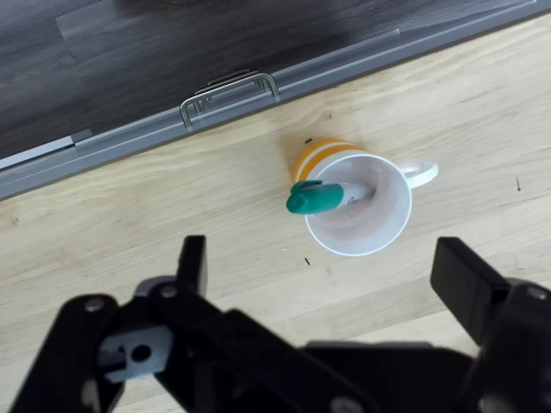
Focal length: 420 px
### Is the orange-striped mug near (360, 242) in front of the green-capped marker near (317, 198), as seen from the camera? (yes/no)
No

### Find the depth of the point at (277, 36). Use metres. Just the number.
1.156

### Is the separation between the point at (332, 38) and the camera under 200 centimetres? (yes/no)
Yes

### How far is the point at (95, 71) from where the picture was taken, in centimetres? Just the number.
113.7

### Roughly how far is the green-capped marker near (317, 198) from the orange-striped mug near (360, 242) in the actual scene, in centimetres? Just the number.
8.3

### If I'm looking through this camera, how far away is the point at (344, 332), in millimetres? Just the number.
418

